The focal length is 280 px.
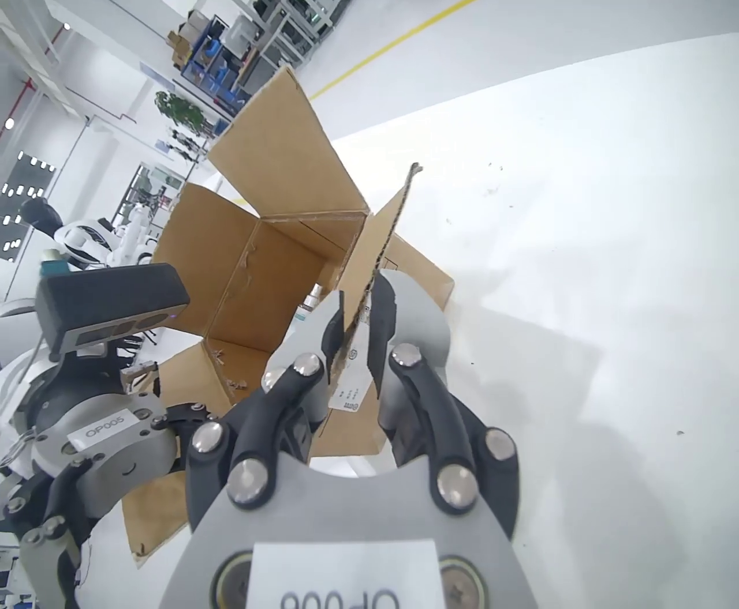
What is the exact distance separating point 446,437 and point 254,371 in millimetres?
404

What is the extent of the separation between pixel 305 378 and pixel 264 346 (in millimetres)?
460

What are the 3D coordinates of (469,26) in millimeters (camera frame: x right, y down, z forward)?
(700, -1646, 1584)

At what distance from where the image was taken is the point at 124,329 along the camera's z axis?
5.74 inches

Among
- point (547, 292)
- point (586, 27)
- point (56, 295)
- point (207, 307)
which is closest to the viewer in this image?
point (56, 295)

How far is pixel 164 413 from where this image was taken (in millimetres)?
183

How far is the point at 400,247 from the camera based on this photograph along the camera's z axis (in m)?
0.262

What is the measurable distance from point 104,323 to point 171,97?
712.9 cm

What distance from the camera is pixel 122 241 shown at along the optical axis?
1698mm

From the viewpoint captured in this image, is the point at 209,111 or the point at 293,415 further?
the point at 209,111

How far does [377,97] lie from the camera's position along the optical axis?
210.0 centimetres

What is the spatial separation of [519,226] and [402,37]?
2788 millimetres

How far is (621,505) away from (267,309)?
0.488 metres

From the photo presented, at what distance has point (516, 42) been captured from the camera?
1.263 meters

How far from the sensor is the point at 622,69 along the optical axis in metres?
0.267

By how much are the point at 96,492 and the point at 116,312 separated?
0.342 ft

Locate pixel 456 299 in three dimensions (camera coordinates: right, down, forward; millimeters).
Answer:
(117, 9, 329)

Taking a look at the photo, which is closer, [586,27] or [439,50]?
[586,27]

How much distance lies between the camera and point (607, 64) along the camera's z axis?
0.282 meters

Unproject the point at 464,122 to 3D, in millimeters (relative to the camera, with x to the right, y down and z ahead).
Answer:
(169, -269, 424)

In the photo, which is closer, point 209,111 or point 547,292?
point 547,292

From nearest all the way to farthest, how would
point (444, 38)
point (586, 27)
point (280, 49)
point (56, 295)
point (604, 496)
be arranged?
point (56, 295), point (604, 496), point (586, 27), point (444, 38), point (280, 49)

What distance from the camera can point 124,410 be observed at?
174 mm
